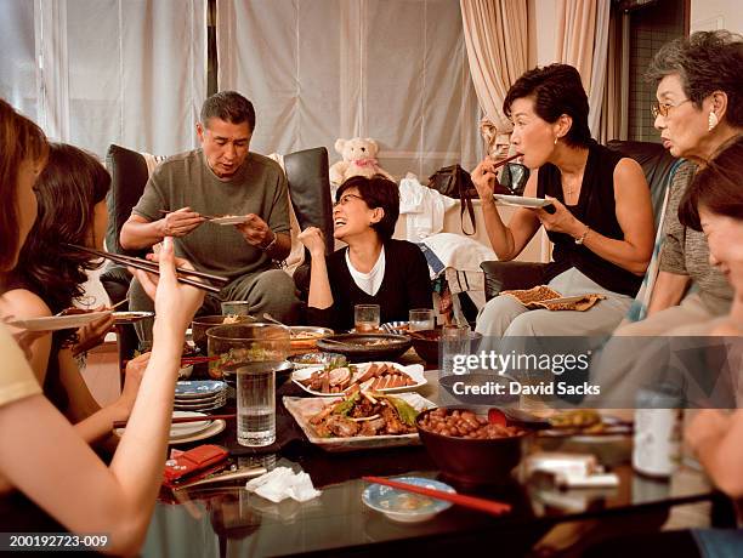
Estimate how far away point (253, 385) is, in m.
1.027
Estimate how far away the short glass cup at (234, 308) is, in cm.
148.6
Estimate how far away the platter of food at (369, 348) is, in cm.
124.5
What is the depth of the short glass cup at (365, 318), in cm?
150.1
